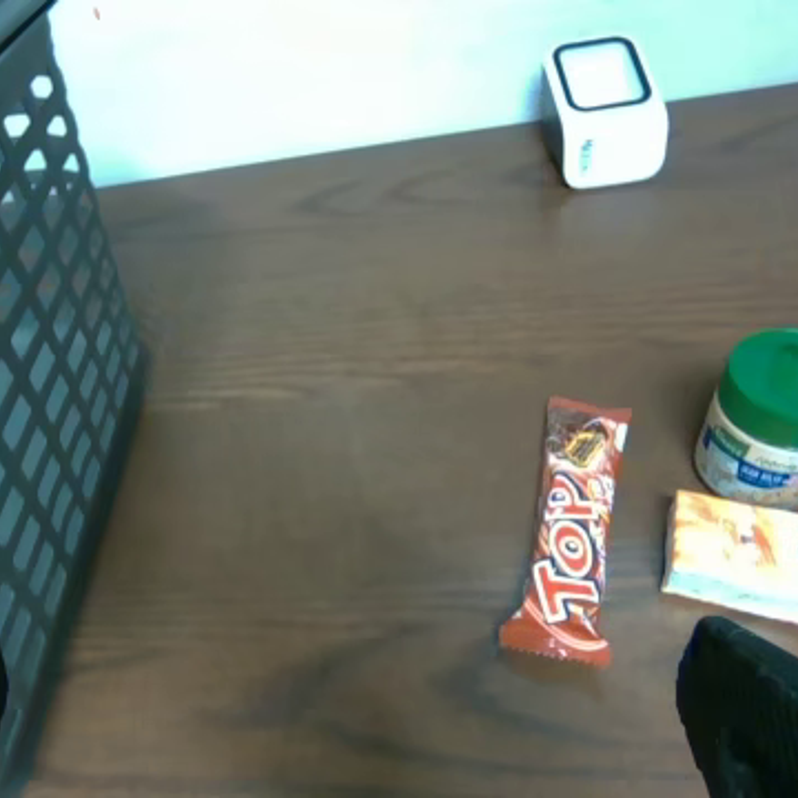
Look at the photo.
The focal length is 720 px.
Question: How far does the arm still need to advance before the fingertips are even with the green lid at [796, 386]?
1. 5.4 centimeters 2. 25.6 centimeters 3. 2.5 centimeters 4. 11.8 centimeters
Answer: 2

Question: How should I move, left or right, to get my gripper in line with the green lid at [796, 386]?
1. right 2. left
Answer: 1

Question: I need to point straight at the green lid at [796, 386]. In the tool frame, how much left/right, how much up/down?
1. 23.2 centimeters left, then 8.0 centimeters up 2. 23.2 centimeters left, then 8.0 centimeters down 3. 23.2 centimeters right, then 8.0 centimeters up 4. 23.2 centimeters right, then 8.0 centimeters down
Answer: 4

